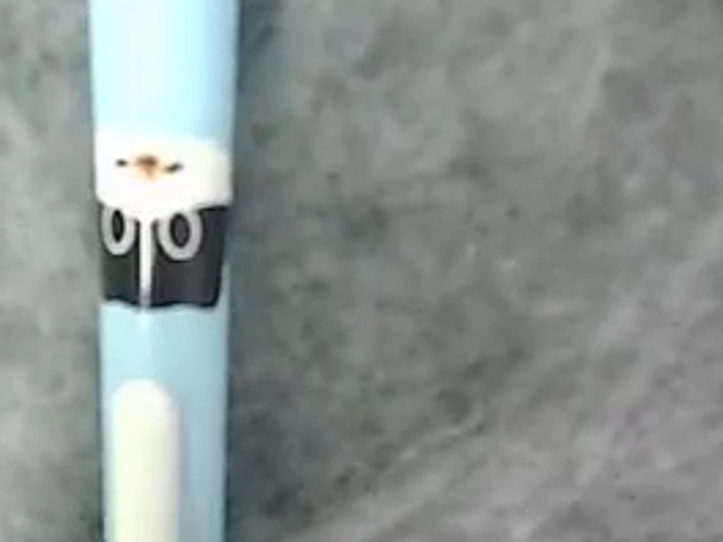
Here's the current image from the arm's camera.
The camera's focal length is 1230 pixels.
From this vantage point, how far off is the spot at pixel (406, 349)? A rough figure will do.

Approx. 11 cm

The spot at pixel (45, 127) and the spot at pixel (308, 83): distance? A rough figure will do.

Approx. 2 cm

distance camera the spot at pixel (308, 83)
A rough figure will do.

Approx. 10 cm

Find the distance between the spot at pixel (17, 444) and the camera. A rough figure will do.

Approx. 11 cm

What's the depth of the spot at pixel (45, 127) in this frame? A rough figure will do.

Approx. 10 cm

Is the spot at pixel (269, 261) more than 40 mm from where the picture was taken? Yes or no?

Yes

